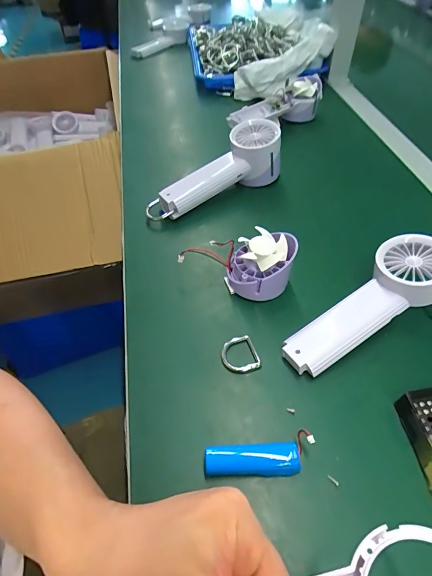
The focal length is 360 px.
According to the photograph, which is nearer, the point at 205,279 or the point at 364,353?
the point at 364,353

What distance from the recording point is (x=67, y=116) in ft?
2.970

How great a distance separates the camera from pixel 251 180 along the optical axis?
0.462m

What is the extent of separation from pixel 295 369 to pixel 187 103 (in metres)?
0.599

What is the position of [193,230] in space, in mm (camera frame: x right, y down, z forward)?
(-28, -70, 439)

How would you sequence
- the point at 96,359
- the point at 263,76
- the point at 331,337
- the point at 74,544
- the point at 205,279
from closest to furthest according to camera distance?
1. the point at 74,544
2. the point at 331,337
3. the point at 205,279
4. the point at 263,76
5. the point at 96,359

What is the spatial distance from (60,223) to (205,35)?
1.667 ft

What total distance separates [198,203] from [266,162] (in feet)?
0.322

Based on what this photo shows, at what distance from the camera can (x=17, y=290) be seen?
2.456 feet

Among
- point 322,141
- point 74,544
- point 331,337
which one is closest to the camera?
point 74,544

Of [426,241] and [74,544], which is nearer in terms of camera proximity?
[74,544]

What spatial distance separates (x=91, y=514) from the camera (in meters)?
0.191

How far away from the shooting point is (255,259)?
337 mm

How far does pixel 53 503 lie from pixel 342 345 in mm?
234

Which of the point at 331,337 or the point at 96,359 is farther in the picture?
the point at 96,359

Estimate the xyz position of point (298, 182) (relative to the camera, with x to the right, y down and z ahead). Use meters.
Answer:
(0.114, -0.145, 0.493)

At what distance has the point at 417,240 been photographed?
0.330 m

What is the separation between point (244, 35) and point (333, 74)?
0.637 feet

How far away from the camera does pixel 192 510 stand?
0.183m

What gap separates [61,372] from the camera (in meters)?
1.170

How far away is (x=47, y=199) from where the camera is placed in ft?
1.771

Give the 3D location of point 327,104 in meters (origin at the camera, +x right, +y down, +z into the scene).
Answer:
(0.189, -0.310, 0.606)

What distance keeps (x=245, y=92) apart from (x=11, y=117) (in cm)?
63.8
